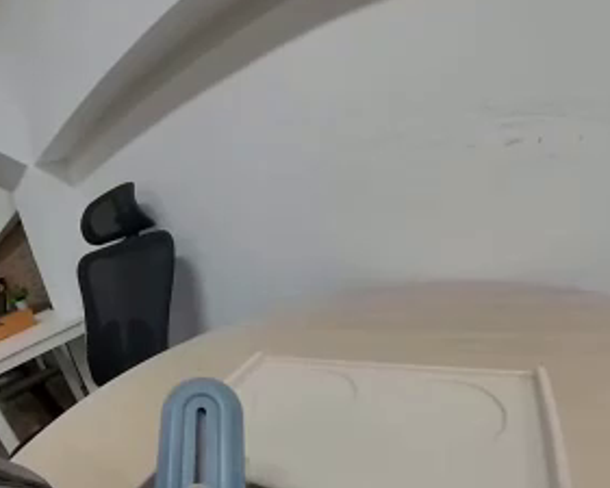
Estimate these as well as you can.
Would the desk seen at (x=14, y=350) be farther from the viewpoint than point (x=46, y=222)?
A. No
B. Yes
A
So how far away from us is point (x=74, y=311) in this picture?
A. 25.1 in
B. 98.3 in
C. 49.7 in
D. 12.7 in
C
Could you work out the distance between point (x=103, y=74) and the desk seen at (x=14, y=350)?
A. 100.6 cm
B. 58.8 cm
A
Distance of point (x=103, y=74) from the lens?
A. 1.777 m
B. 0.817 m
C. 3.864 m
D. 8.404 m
B
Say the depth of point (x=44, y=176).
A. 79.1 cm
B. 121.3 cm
B
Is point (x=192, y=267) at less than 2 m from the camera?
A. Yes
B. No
A
